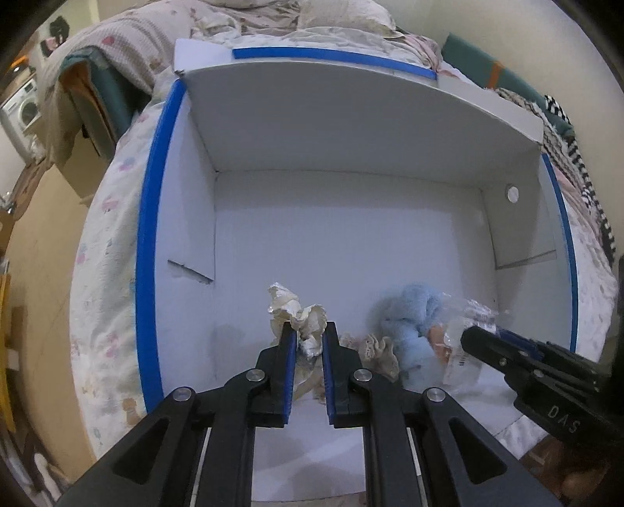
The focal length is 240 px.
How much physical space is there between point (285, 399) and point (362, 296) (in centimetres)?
14.9

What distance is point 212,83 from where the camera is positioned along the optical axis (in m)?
0.11

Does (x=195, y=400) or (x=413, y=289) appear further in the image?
(x=413, y=289)

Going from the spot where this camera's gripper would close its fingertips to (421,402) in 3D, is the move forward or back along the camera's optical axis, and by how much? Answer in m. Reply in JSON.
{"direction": "back", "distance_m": 0.067}

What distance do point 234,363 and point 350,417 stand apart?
146mm

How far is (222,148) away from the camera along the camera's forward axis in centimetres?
17.3

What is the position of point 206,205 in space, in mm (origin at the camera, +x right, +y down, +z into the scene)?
(-84, -49, 180)

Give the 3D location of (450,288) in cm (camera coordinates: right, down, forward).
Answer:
(14.8, 2.4, 22.1)

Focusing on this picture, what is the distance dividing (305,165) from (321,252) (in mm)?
84

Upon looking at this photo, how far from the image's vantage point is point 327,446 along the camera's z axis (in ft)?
0.54

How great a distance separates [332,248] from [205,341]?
0.13 m

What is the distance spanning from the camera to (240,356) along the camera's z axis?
0.608 ft

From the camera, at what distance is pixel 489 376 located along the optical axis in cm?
19.9

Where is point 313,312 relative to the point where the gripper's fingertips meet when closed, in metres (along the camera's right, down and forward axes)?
(0.002, -0.011, -0.012)

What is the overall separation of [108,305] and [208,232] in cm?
14.3

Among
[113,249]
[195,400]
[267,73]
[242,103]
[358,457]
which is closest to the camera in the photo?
[195,400]

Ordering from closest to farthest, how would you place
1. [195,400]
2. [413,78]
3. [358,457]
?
[195,400], [358,457], [413,78]

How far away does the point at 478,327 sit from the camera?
124mm

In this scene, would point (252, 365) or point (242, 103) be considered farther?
point (252, 365)

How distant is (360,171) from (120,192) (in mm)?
284

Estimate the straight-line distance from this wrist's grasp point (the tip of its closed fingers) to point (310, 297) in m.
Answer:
0.07

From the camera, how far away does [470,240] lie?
23.5 cm

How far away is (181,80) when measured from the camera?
0.312ft

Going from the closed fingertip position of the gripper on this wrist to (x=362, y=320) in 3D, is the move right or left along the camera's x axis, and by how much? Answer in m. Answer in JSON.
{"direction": "right", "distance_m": 0.047}

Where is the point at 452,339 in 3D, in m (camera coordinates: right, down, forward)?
(0.105, 0.054, 0.147)

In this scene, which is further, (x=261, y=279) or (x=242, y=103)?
(x=261, y=279)

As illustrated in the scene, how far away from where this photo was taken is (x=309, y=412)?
175mm
